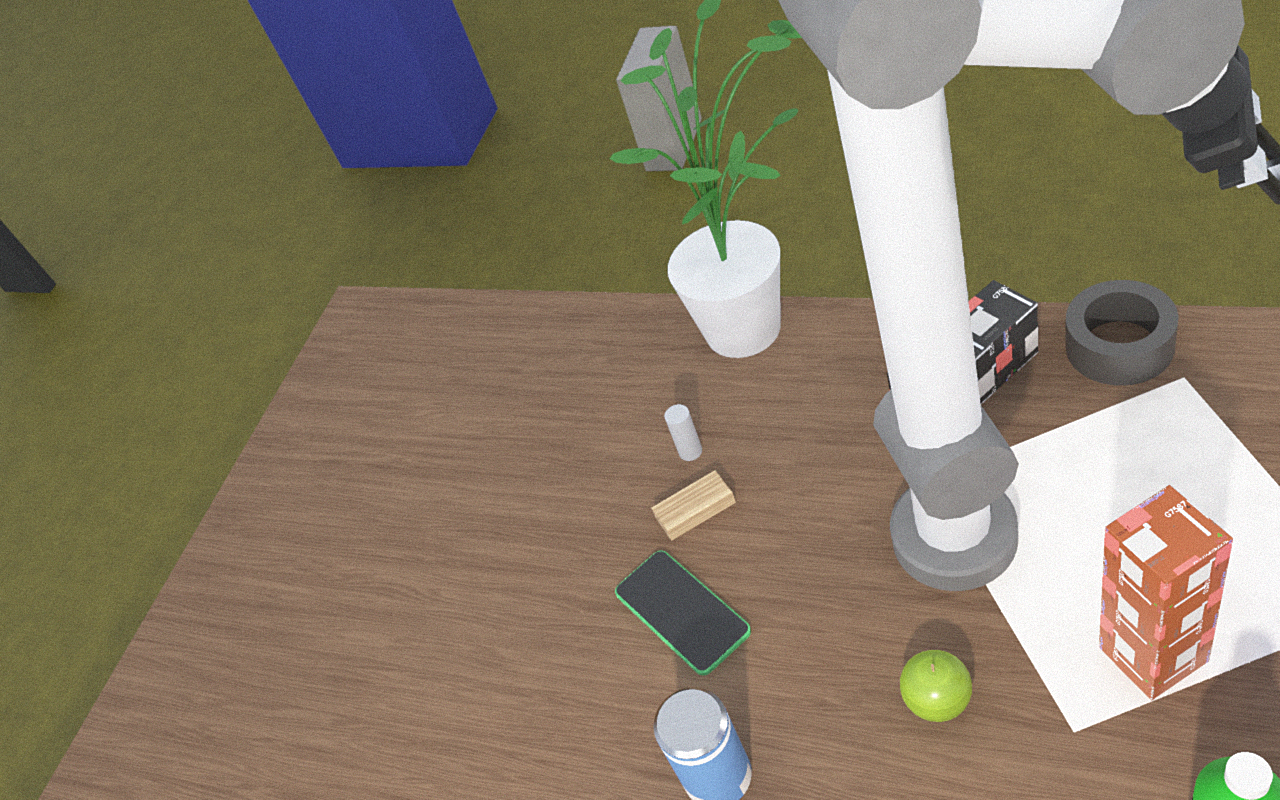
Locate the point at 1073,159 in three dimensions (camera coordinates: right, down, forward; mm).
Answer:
(911, -506, 2507)

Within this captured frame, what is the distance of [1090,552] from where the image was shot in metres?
1.177

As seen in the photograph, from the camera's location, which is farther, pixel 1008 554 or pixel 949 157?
pixel 1008 554

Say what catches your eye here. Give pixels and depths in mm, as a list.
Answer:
- block (693, 505): 1313 mm

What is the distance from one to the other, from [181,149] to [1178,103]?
3.215 m

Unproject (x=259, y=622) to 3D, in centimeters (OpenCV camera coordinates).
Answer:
(-44.5, 26.0, 139.5)

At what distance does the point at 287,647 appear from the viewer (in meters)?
1.361

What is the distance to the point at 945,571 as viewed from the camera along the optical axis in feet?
3.827

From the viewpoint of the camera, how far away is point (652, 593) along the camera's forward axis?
127.0 cm

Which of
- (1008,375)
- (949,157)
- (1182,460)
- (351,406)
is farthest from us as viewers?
(351,406)

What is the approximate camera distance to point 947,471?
104.8 centimetres

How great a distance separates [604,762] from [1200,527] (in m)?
0.587

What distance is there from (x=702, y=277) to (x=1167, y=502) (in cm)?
60.3

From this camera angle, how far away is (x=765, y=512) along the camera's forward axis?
130.9 cm

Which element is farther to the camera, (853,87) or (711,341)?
(711,341)

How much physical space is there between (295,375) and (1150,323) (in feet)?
3.611

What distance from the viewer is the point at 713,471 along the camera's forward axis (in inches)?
52.59

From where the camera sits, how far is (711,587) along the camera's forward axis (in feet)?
4.151
